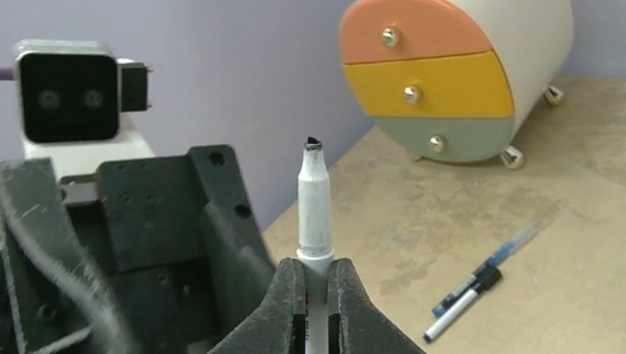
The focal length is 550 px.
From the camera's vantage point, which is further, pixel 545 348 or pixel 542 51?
pixel 542 51

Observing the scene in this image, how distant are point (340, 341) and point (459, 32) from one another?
529 mm

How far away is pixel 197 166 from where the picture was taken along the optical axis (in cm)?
24.2

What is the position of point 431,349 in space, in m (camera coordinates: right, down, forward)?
(0.118, 0.170, 0.530)

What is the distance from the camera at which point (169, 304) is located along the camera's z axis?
8.68 inches

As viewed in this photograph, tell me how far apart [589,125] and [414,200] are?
23.1cm

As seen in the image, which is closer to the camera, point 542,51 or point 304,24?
point 542,51

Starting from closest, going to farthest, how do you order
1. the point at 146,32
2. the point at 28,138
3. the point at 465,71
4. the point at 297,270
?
the point at 297,270 < the point at 28,138 < the point at 465,71 < the point at 146,32

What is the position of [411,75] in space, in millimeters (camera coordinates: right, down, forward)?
(114, -116, 642)

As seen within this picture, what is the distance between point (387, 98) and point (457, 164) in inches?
5.29

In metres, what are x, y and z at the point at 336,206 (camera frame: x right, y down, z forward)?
(0.035, 0.044, 0.798)

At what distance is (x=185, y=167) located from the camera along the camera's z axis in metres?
0.249

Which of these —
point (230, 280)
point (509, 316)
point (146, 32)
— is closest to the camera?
point (230, 280)

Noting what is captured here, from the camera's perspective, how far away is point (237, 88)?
82.2cm

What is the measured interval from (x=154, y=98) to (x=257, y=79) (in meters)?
0.160

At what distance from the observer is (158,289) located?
0.223 m

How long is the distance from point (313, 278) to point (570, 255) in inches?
18.93

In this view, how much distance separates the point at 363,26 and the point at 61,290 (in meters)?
0.531

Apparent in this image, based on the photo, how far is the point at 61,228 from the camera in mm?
192

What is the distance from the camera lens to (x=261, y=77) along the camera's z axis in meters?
0.841

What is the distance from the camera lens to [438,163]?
756mm

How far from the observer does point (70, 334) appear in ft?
0.581
